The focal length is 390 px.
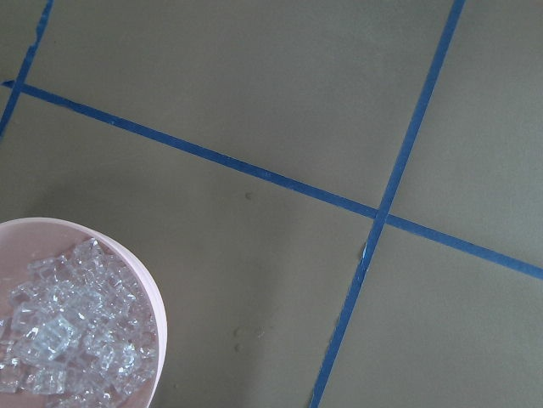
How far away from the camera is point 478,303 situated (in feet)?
1.24

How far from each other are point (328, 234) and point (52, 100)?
1.053 ft

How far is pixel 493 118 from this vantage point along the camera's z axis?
38.4 cm

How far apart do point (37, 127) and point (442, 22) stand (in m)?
0.43

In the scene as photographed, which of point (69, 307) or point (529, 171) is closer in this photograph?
point (69, 307)

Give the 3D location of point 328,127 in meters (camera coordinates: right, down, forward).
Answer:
(0.056, -0.076, 0.393)

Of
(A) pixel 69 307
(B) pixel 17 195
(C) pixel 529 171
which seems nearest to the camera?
(A) pixel 69 307

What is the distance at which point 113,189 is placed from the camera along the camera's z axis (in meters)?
0.40

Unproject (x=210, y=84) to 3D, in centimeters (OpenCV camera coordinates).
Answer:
(-6.3, -12.1, 40.3)

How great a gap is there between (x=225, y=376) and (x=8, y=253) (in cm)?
23.2

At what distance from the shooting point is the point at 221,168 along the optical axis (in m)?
0.40

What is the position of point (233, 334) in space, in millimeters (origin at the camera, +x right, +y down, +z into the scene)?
(-39, 131, 391)

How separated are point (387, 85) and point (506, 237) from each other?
0.19 metres

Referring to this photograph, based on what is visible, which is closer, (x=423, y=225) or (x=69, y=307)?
(x=69, y=307)

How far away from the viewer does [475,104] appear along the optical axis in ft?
1.26

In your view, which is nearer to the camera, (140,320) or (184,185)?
(140,320)

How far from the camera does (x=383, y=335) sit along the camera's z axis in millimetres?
381

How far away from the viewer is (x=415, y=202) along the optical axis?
0.39 m

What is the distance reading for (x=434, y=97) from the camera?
15.27 inches

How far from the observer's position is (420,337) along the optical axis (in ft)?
1.24

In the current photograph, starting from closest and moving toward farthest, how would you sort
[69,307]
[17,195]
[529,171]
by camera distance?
[69,307] < [529,171] < [17,195]

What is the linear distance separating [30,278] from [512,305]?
1.503 feet

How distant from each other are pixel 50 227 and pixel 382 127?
0.31 meters
